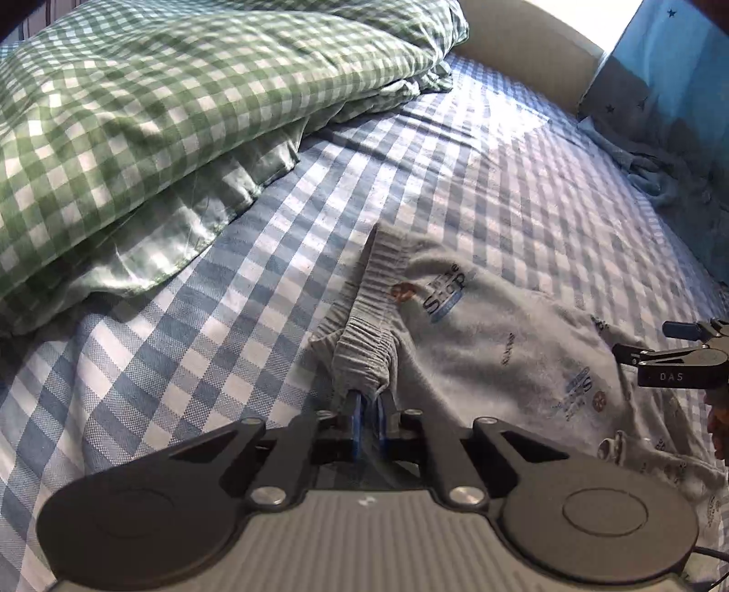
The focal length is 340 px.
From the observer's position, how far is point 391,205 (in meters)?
0.295

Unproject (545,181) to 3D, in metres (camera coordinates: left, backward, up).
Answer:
(-0.263, -0.424, 0.199)

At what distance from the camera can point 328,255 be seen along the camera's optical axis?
247 millimetres

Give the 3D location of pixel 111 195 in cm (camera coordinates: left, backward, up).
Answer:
(14.7, -14.3, 6.9)

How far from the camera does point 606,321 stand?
0.298 meters

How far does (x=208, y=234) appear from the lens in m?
0.227

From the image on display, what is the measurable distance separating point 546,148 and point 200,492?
0.680 m

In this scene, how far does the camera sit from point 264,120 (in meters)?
0.215

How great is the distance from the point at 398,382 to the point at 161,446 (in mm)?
135

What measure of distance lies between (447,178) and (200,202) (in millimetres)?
256

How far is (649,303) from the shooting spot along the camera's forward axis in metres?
0.354

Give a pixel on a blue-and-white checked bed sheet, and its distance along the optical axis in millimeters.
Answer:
(205, 328), 192 millimeters

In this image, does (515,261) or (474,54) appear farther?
(474,54)

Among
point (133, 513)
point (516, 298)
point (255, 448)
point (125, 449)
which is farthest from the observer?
point (516, 298)

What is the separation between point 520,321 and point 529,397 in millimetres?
56

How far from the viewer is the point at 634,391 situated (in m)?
0.245

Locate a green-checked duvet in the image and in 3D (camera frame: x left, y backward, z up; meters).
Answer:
(160,114), at (0.129, -0.153, 0.125)

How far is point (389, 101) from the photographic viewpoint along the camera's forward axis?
36.0 cm

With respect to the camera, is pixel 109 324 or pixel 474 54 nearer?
pixel 109 324

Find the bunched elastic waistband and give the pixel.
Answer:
(365, 355)
